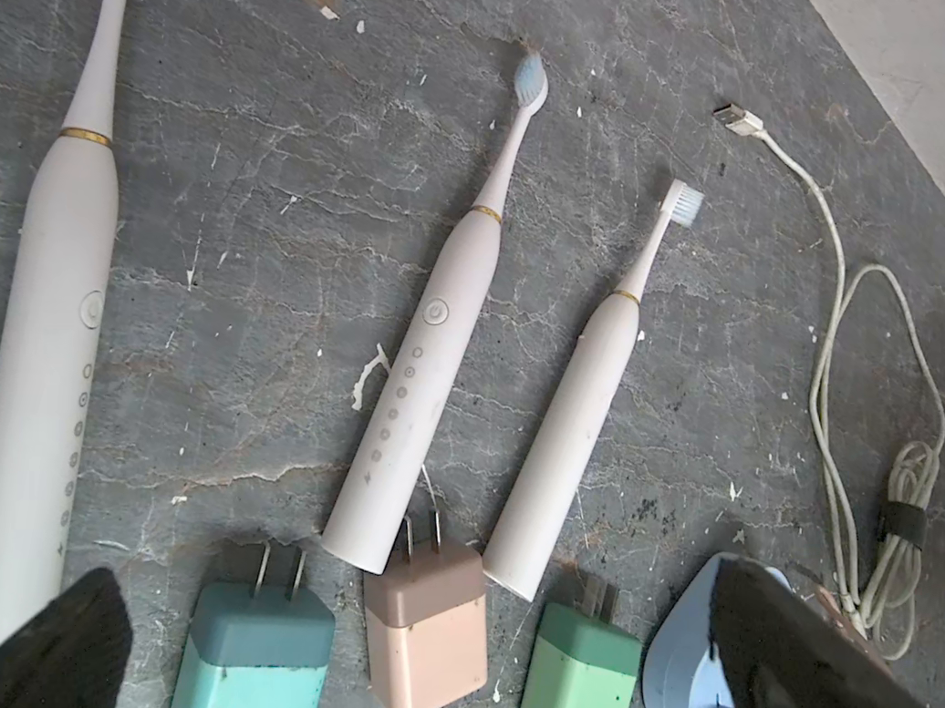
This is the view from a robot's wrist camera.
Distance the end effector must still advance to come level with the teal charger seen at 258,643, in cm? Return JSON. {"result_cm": 5.7}
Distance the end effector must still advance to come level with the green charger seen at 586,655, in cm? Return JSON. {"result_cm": 9.4}
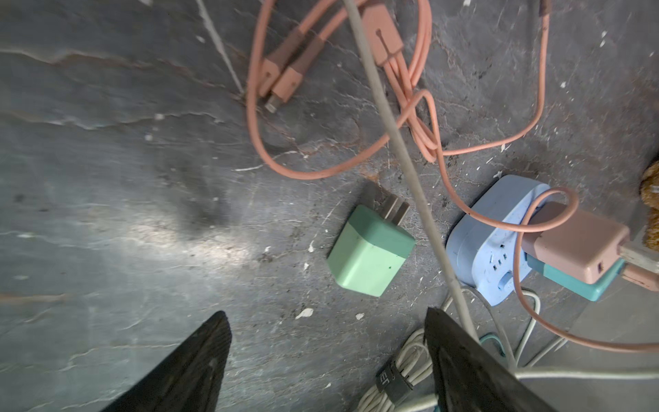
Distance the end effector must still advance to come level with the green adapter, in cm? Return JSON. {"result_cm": 4.7}
